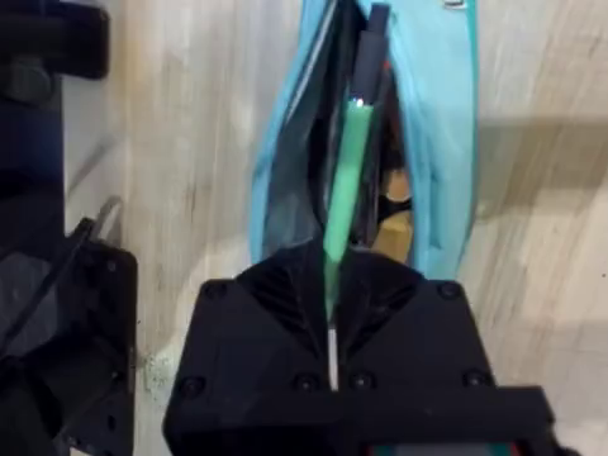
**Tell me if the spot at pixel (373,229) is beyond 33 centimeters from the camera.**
No

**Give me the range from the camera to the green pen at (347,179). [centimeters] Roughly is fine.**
Roughly 18 centimeters

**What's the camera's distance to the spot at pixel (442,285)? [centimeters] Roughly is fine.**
Roughly 16 centimeters

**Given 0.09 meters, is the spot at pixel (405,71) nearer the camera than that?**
No

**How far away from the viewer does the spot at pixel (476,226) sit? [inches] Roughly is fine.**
Roughly 10 inches

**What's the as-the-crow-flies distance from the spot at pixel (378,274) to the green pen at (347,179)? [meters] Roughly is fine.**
Roughly 0.04 meters

